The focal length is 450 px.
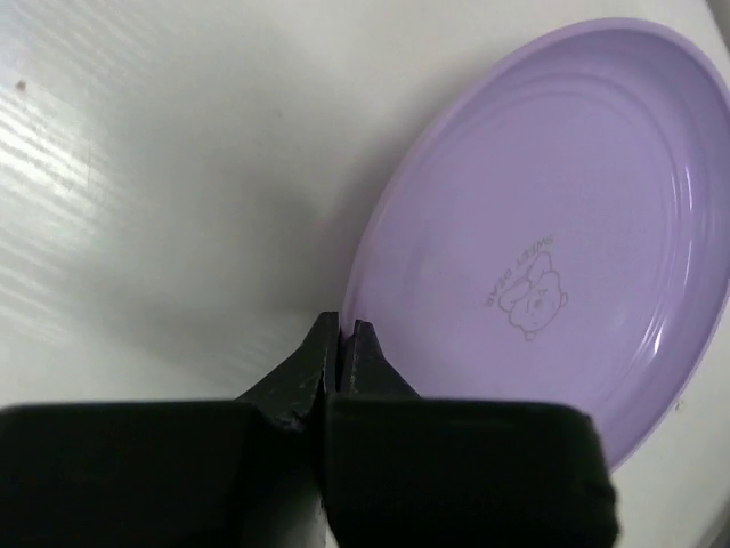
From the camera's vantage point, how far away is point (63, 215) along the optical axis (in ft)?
0.39

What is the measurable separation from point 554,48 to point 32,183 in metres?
0.16

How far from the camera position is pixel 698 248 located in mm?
210

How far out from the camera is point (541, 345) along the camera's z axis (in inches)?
7.58

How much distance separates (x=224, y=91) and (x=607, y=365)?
0.665ft

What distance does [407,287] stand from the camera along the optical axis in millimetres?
157

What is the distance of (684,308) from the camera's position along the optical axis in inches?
8.61

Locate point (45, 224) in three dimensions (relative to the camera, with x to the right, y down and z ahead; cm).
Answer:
(-8.4, -1.4, 11.7)

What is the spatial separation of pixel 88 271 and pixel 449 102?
12.4 centimetres

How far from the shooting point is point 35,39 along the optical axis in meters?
0.11

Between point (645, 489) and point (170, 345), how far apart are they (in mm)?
301

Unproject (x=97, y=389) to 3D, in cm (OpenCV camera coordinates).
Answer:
(-7.9, 3.3, 13.2)

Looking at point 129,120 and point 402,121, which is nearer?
point 129,120

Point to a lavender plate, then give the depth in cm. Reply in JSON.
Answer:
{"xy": [548, 228], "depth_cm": 17.5}

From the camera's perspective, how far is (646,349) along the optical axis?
22.1cm

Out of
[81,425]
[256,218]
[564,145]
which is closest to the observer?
[81,425]

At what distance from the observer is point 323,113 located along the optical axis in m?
0.14

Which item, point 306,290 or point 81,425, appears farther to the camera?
point 306,290
